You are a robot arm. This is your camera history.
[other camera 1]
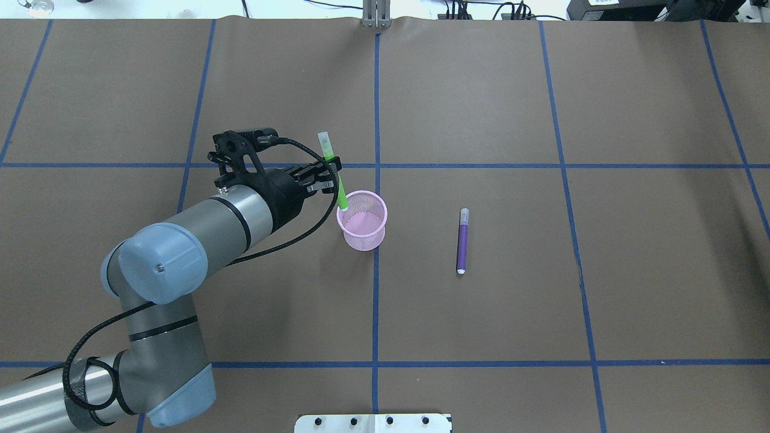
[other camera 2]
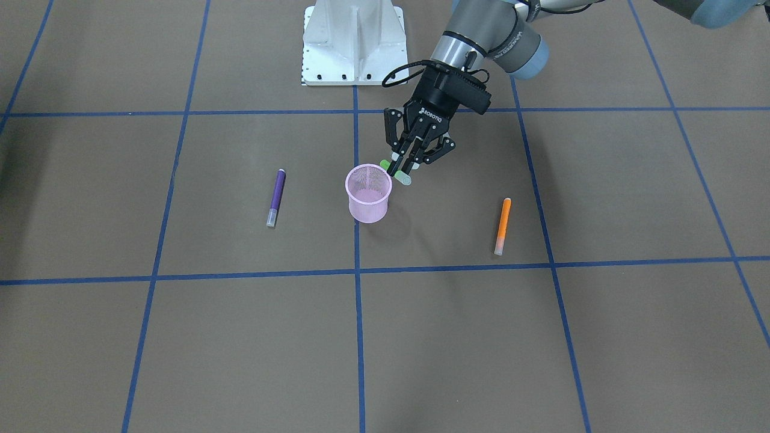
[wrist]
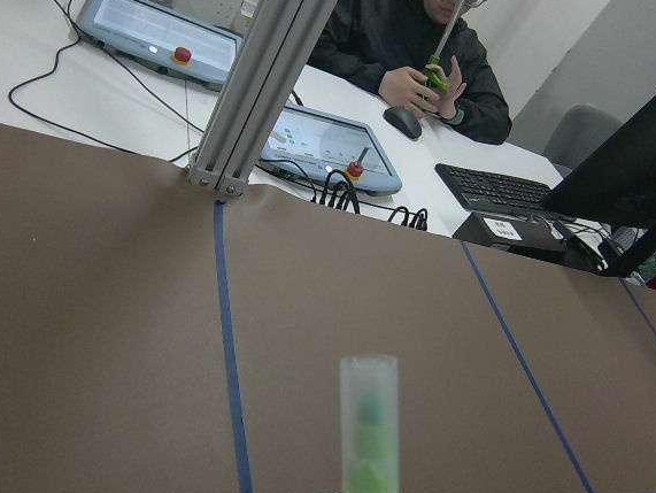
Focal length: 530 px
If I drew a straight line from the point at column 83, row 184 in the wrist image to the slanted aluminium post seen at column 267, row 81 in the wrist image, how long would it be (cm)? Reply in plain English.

The Euclidean distance from the point at column 83, row 184 in the wrist image to the slanted aluminium post seen at column 267, row 81 in the wrist image measures 21.0 cm.

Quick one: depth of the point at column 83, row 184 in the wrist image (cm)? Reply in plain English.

From where the picture was taken, the point at column 83, row 184 in the wrist image is about 52.3 cm away.

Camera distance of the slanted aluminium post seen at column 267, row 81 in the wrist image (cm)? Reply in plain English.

The distance from the camera to the slanted aluminium post seen at column 267, row 81 in the wrist image is 54.8 cm.

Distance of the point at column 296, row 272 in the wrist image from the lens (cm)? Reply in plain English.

Measured from the camera, the point at column 296, row 272 in the wrist image is 58.1 cm away.

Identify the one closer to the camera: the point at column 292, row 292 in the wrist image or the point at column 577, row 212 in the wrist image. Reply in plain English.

The point at column 292, row 292 in the wrist image and the point at column 577, row 212 in the wrist image differ in depth, and the closer of them is the point at column 292, row 292 in the wrist image.

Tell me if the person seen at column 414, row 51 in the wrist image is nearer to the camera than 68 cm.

No.

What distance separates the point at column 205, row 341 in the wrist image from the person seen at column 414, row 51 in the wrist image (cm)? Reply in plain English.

Taking depth into account, the point at column 205, row 341 in the wrist image and the person seen at column 414, row 51 in the wrist image are 118.7 cm apart.

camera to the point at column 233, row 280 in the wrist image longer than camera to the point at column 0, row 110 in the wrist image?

No.

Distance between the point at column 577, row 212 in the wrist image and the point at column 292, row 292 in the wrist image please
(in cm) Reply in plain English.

The point at column 292, row 292 in the wrist image lies at a distance from the point at column 577, row 212 in the wrist image of about 73.3 cm.

